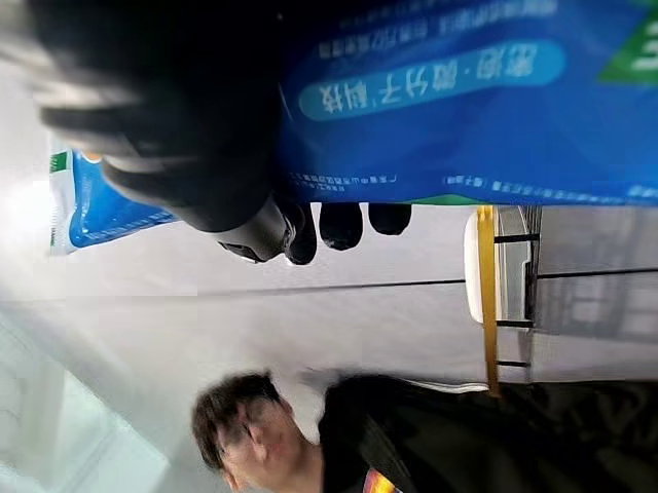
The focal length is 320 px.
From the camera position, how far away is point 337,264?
53.3 cm

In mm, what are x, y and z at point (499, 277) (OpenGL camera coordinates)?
(197, -16, -346)

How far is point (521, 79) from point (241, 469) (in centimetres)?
67.2

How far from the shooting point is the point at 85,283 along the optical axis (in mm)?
893

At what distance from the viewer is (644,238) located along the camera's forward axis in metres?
0.34

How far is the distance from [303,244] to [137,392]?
4.113 ft

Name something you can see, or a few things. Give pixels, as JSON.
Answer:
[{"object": "blue tube", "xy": [443, 91]}]

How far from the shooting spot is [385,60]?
0.06 metres

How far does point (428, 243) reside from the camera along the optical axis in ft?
1.48

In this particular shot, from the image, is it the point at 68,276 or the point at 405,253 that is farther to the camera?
the point at 68,276

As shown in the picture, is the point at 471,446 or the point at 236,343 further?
the point at 236,343

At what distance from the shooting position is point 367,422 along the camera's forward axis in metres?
0.54

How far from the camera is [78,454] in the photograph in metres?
1.71

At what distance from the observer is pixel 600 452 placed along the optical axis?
0.38 meters

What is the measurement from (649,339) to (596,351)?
0.05m

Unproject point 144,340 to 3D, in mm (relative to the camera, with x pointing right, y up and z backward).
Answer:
(-474, -219, -916)

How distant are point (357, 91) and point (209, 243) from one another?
60.4cm

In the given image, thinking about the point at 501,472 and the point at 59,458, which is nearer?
the point at 501,472
